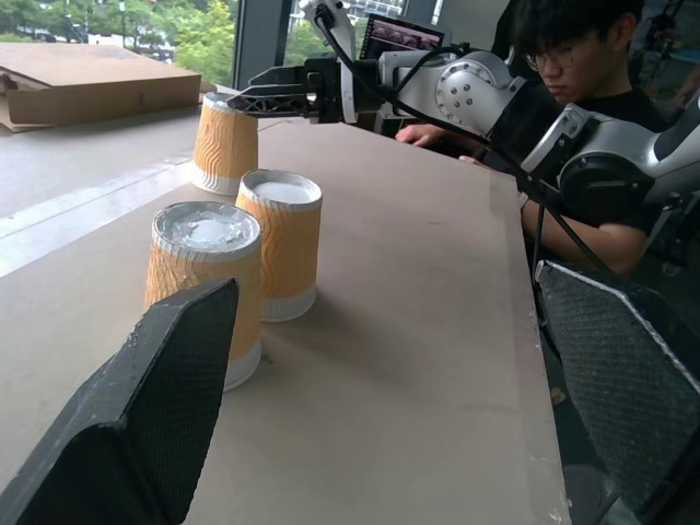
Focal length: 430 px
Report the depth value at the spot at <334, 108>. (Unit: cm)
~37.8 cm.

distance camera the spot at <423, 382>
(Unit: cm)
~27.2 cm.

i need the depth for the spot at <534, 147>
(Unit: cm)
~35.5 cm.

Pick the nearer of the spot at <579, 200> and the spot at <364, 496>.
The spot at <364, 496>.

